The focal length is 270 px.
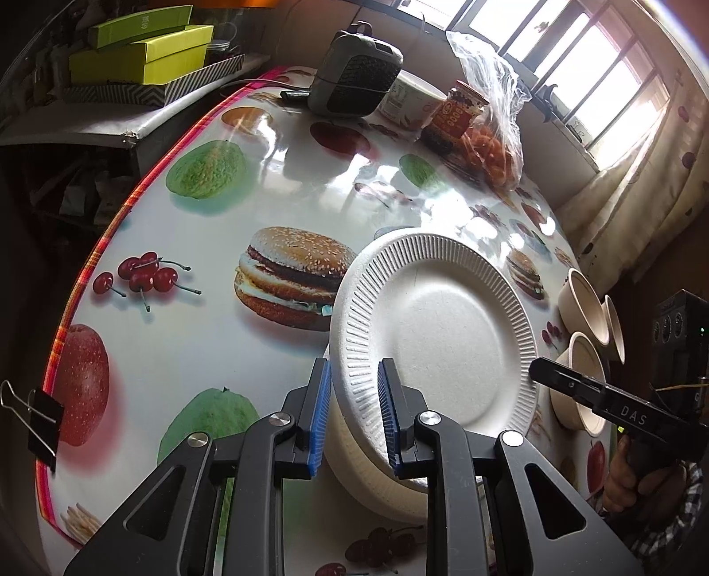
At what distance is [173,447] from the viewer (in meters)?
0.110

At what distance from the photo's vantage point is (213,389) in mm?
136

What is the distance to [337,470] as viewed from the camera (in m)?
0.127

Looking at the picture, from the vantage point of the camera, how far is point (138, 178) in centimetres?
27.6

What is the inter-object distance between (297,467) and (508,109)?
62.5 cm

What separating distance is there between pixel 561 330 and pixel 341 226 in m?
0.340

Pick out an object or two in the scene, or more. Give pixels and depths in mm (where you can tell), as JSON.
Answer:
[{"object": "glossy white tablecloth", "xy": [249, 368], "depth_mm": 150}, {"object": "stacked boxes", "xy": [142, 53]}, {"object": "round ribbed paper plate", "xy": [447, 336], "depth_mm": 168}]

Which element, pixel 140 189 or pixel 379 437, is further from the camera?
pixel 140 189

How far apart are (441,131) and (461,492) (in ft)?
1.544

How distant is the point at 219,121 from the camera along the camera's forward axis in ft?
0.790

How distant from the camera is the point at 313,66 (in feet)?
1.583

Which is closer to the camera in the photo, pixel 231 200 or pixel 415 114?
pixel 231 200

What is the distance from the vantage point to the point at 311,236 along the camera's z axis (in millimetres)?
212

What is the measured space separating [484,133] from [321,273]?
17.31 inches

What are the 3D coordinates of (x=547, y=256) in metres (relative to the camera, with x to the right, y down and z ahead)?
(0.358, -0.076, 0.403)

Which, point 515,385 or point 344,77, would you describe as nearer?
point 515,385

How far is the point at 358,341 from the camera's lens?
132mm

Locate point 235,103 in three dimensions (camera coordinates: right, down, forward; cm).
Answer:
(-15.8, -26.0, 27.1)
